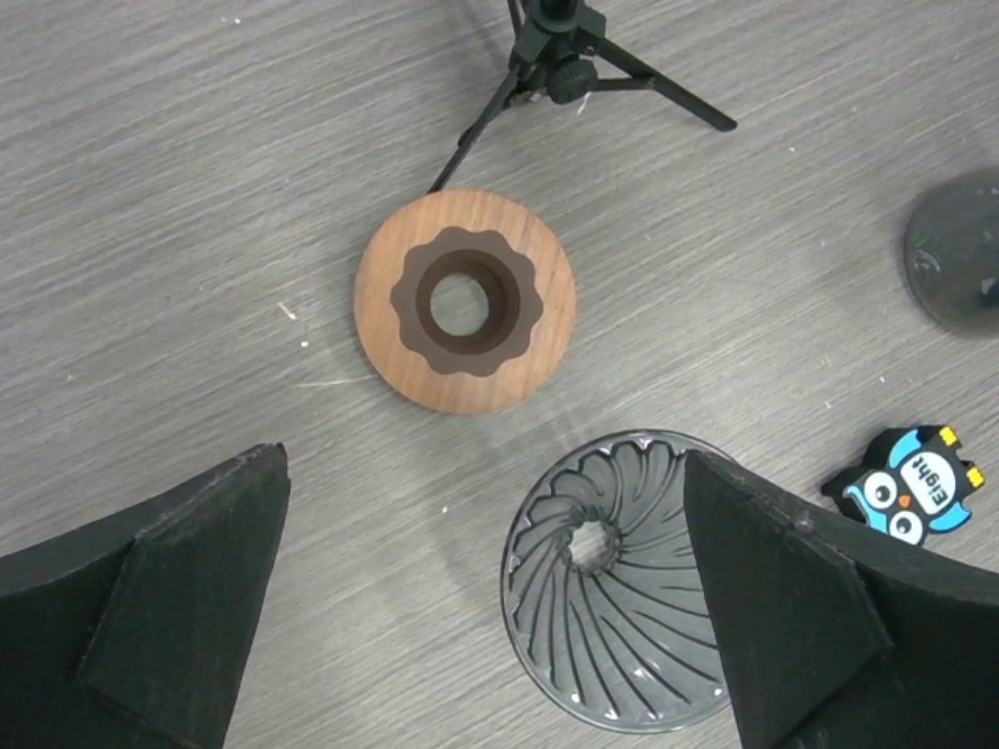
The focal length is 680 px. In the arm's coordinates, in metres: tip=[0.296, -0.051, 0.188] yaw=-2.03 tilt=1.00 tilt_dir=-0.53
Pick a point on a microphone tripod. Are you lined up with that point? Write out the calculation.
Microphone tripod: at (542, 58)
Going straight down, the gripper lands at: (448, 459)
Error right in the image ≈ 0.035 m
Error up in the image ≈ 0.166 m
Image right, in the arm's axes = (cos(yaw), sin(yaw)) = (cos(-2.03), sin(-2.03)) = (-0.443, -0.896)
Image up, in the arm's axes = (-sin(yaw), cos(yaw)) = (0.896, -0.443)
Move = error right × image right + error up × image up = 0.035 × (-0.443, -0.896) + 0.166 × (0.896, -0.443) = (0.133, -0.105) m
Target = tip + move = (0.296, -0.051) + (0.133, -0.105) = (0.429, -0.156) m
Length of the move = √(0.133² + (-0.105)²) = 0.169 m
Lined up (within 0.02 m)? 0.169 ≥ 0.02, so no
